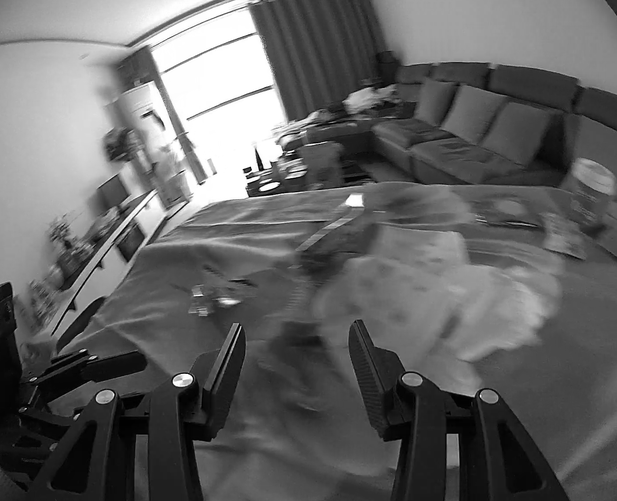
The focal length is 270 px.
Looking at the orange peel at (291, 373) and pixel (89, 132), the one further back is pixel (89, 132).
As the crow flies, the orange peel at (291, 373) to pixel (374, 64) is 3.81 metres.
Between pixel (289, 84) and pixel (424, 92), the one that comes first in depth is pixel (424, 92).
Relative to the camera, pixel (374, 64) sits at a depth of 2.87 metres.
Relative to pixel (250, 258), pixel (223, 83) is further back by 2.86 metres.
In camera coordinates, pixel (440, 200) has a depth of 0.30 metres.
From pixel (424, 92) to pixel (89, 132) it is 3.18 metres.
